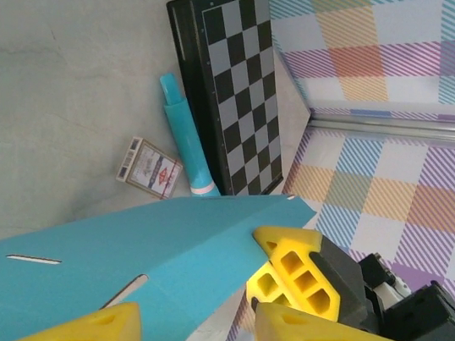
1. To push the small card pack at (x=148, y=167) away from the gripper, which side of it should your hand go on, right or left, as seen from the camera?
right
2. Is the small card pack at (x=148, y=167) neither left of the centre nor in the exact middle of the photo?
no
